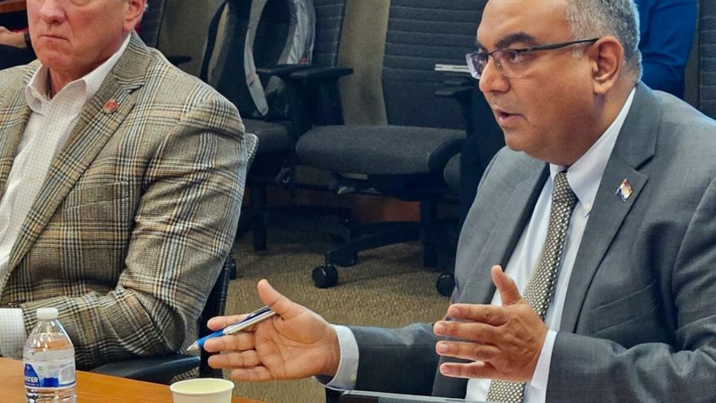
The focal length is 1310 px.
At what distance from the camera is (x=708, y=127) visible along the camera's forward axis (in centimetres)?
196

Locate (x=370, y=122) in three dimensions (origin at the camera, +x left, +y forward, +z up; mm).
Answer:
(-56, 5712, 342)

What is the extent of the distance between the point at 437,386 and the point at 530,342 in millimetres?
328

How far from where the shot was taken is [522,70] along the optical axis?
201cm

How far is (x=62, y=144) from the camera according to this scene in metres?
2.49

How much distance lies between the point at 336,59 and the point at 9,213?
299 centimetres

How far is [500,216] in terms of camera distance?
2.19m

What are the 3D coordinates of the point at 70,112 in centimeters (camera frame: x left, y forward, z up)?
(56, 255, 17)

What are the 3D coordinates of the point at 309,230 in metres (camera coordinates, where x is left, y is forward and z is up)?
(0.20, 5.36, -0.12)

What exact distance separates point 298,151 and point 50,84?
94.7 inches

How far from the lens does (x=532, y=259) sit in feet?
6.96

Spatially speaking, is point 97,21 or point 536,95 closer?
point 536,95

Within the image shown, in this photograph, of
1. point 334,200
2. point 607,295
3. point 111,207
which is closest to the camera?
point 607,295

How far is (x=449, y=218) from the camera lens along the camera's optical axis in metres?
5.18

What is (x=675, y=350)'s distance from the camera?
190 centimetres

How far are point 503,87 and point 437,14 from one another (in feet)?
10.4

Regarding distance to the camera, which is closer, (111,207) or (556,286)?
(556,286)

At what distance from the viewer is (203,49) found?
6.02 m

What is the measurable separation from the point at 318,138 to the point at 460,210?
27.4 inches

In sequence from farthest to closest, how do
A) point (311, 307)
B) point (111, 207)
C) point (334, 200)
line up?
point (334, 200)
point (311, 307)
point (111, 207)

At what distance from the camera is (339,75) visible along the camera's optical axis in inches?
205

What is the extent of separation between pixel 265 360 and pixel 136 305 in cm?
53
